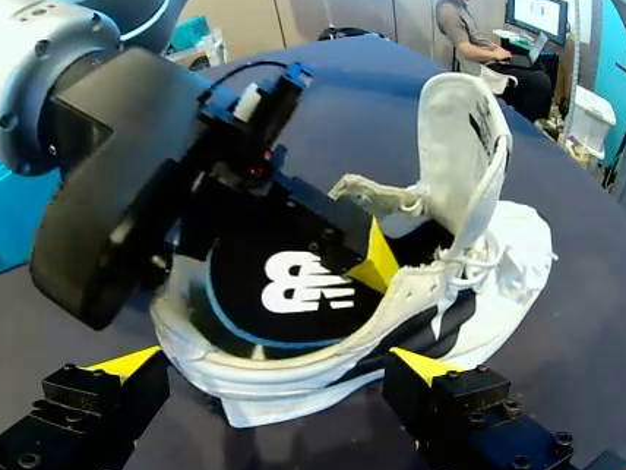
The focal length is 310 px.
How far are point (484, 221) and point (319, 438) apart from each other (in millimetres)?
163

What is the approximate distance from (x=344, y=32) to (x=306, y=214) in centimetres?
166.8

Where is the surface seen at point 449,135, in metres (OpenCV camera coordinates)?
(0.064, -0.045, 0.129)

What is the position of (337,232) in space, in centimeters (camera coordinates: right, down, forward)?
(1.1, -0.1, 13.5)

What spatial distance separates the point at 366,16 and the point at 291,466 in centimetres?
229.4

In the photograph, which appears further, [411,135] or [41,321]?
[411,135]

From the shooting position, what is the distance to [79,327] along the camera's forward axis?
241 millimetres

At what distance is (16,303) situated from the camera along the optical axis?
267 millimetres

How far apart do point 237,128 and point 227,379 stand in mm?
112

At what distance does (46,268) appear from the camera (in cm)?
6.6

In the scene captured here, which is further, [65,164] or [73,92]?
[65,164]

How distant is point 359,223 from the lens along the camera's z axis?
0.458ft

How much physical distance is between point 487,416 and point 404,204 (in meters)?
0.121

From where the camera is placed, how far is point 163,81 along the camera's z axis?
0.103 meters

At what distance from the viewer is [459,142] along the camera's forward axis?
125 mm

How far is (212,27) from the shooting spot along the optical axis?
1744 millimetres

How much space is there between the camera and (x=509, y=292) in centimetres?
16.7

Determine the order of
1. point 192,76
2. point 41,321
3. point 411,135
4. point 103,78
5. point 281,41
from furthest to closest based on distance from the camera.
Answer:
point 281,41 > point 411,135 > point 41,321 > point 192,76 > point 103,78

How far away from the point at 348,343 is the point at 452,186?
89mm

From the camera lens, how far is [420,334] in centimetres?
15.0

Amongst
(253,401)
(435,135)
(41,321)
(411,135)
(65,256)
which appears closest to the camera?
(65,256)

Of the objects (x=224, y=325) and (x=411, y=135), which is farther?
(x=411, y=135)

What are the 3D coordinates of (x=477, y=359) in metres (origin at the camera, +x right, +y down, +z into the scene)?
(0.113, 0.082, 0.176)
